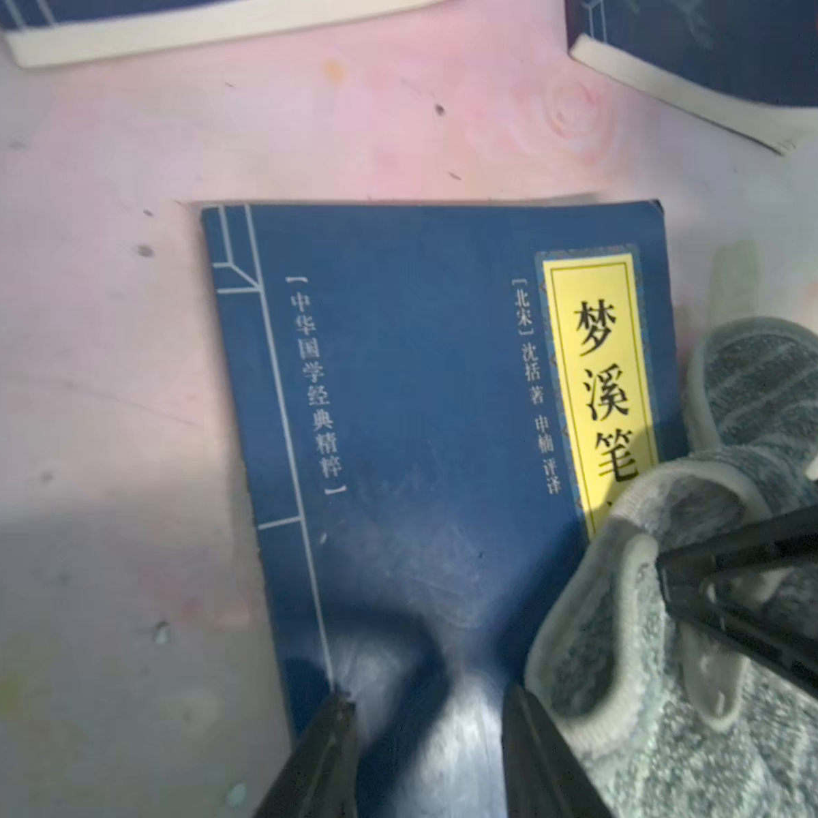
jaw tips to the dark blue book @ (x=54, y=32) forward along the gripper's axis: 5.6 cm
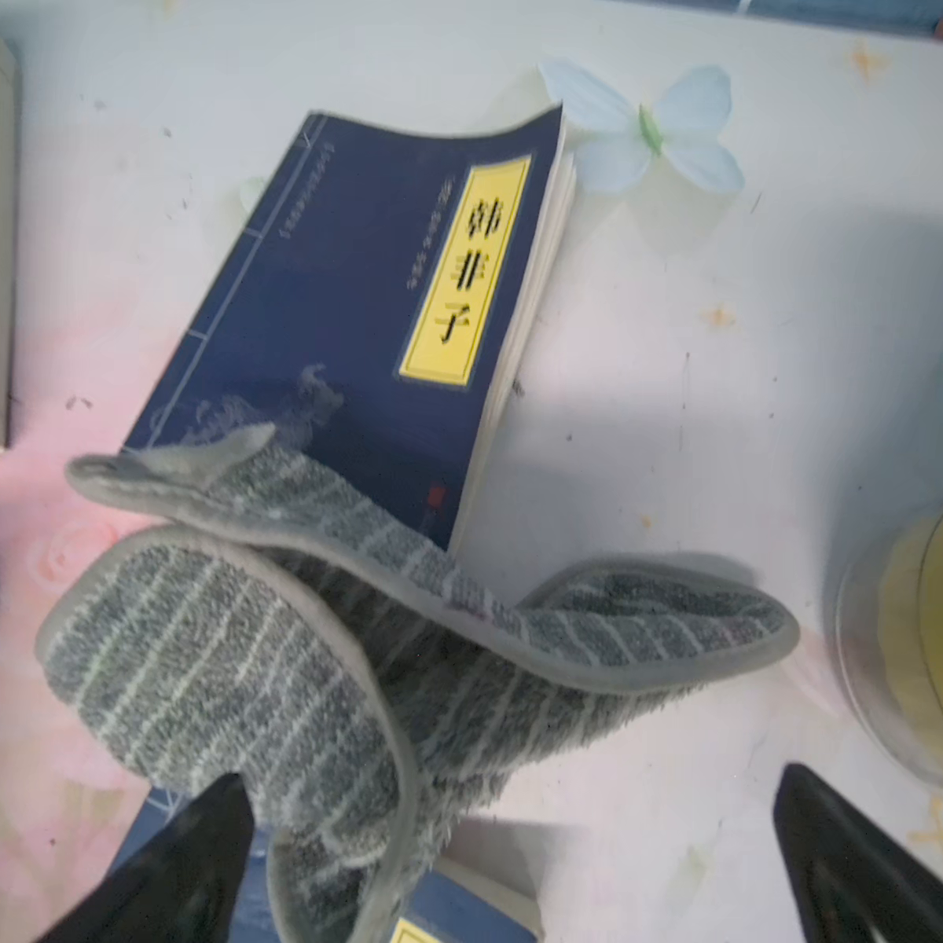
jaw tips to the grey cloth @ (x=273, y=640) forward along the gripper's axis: 3.3 cm
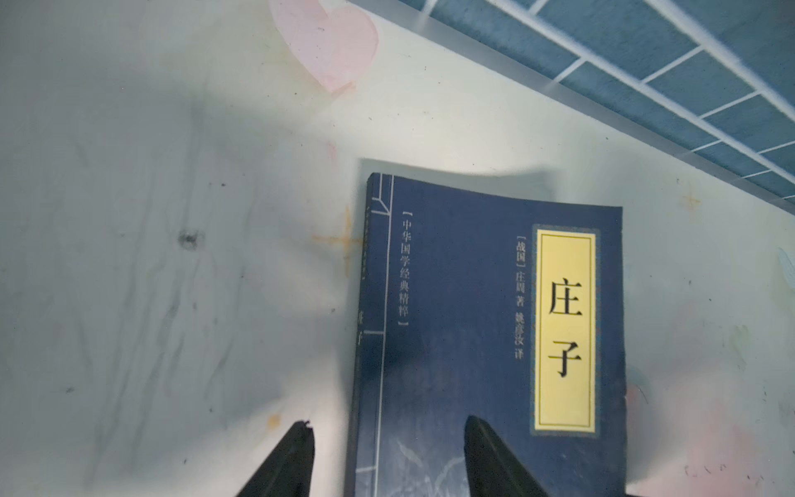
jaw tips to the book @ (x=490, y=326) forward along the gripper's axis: 4.3 cm
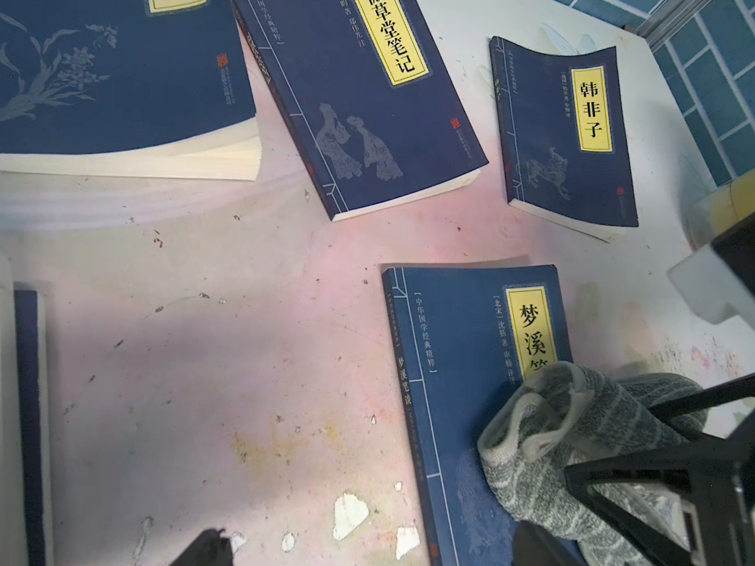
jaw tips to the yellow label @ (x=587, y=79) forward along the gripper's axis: 36.8 cm
